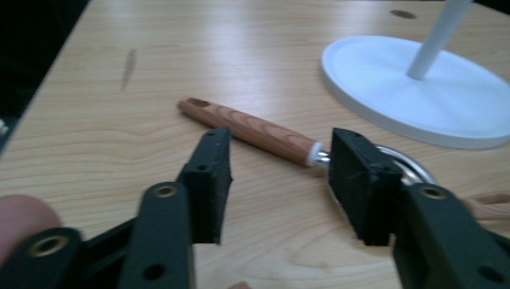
**What's the camera's distance to the brown wooden handle at column 258, row 131?**
approximately 7.5 inches

**Is the brown wooden handle at column 258, row 131's width bigger than 0.3 inches?**
yep

